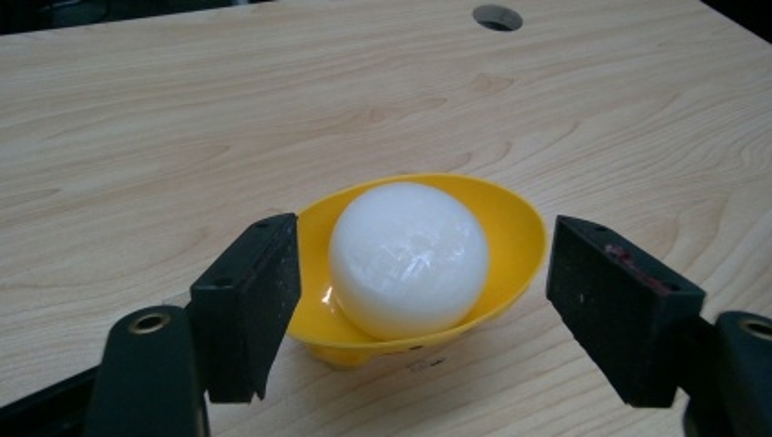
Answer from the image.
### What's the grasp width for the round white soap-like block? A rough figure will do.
62 millimeters.

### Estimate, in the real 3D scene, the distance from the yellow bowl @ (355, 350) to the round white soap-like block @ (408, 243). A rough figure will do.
44 millimeters.

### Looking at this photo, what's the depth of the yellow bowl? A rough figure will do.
141 millimeters.

